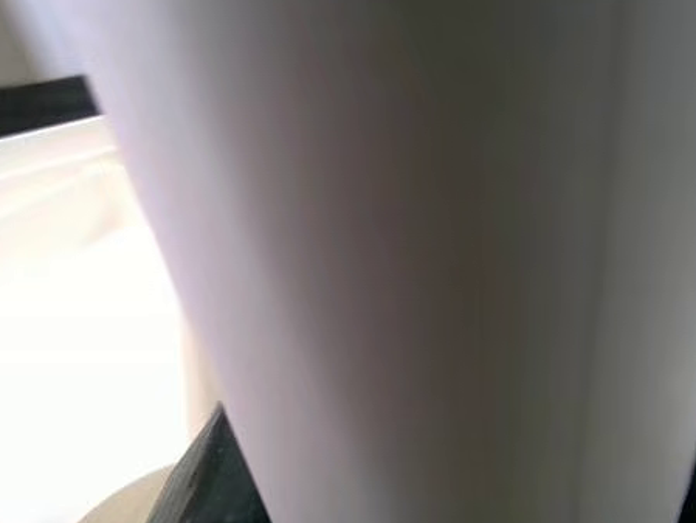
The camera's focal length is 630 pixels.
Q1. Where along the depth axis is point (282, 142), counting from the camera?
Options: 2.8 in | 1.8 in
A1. 1.8 in

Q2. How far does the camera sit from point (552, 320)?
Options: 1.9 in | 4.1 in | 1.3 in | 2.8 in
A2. 1.9 in

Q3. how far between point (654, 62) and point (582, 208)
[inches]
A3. 0.4 in.

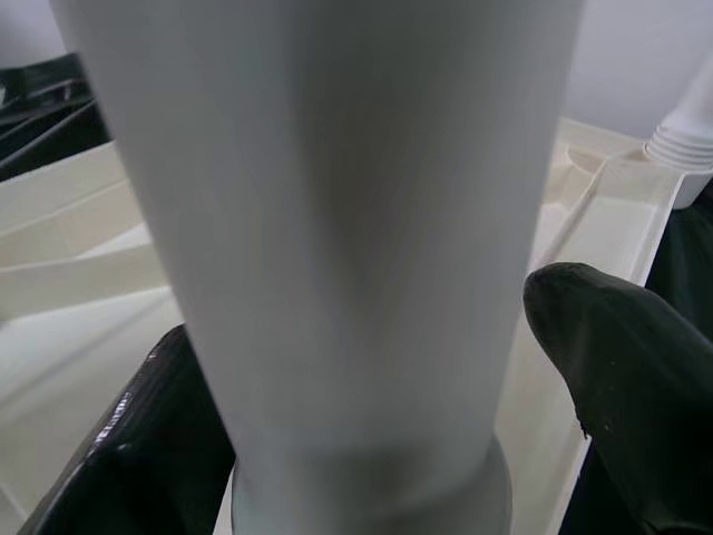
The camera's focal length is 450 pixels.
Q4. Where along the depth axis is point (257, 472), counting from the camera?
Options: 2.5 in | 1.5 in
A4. 2.5 in

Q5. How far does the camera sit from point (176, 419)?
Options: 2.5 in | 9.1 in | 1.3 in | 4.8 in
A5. 2.5 in

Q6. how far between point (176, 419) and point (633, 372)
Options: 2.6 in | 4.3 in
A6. 2.6 in

